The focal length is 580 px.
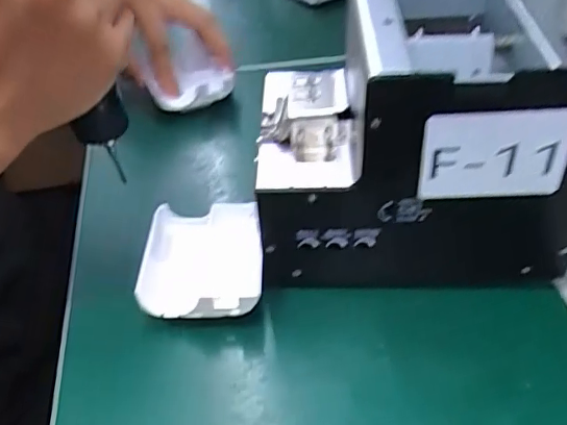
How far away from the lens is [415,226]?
0.322 meters

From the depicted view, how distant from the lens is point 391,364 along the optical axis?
32.4 centimetres

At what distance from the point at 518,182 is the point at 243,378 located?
178 mm

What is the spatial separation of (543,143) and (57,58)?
0.231m

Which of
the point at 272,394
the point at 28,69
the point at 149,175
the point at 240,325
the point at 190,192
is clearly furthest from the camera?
the point at 149,175

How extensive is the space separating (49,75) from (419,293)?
9.41 inches

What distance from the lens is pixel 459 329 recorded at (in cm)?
33.6

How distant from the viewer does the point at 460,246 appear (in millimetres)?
333

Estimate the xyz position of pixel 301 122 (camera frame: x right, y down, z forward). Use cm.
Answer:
(1.0, -4.9, 31.8)

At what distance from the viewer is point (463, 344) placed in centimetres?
32.8

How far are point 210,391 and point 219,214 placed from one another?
0.117m

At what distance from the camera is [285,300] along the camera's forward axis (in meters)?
0.357

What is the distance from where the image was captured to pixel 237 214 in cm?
38.2

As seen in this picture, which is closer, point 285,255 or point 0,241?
point 285,255

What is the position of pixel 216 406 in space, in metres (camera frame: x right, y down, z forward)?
(-0.035, 0.101, 0.303)

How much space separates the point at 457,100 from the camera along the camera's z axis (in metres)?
0.269

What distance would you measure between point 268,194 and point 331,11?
1.408ft

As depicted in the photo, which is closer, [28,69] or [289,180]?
[28,69]

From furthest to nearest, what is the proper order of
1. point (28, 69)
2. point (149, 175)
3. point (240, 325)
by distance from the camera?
point (149, 175), point (240, 325), point (28, 69)

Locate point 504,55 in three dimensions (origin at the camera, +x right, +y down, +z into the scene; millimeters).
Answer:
(122, -86, 320)

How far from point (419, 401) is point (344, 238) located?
9.6 cm

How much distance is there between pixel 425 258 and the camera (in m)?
0.341

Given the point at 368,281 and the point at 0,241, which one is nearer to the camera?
the point at 368,281
